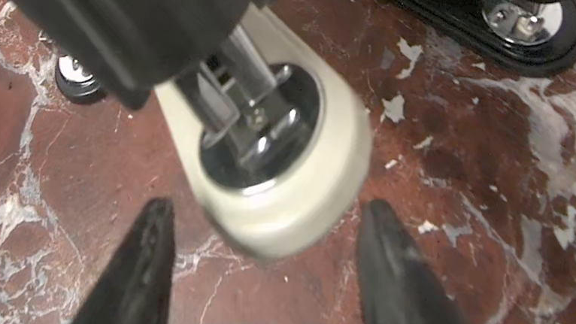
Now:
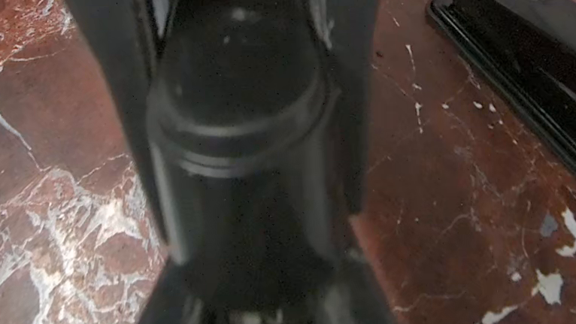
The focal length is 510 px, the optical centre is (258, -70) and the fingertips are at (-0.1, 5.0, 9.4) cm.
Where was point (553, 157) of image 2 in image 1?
[384, 0]
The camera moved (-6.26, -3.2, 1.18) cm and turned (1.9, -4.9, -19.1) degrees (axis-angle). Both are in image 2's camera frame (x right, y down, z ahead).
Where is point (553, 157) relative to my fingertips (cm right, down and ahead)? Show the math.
In image 1: (384, 0)
Lens distortion: small
With the camera's turn undone = (384, 0) rotated by (-1.9, 4.9, 19.1) degrees = (398, 65)
Disparity in x = 398 - 553 = -155 px
Pixels from centre = 398 - 258 = 140 px
Depth = (focal length * move right - pixels from centre * move ahead) / disparity = (510 * (-6.26) - 140 * 1.18) / (-155) = (-3192.6 - 165.2) / (-155) = -3357.8 / (-155) = 21.7 cm
Right of the camera: about 12.6 cm
Down from the camera: about 9.1 cm
From the fingertips = (right, down, depth) - fingertips = (12.6, 9.1, 21.7) - (-0.1, 5.0, 9.4) = (12.7, 4.1, 12.3) cm
Is that point where the fingertips would close? no
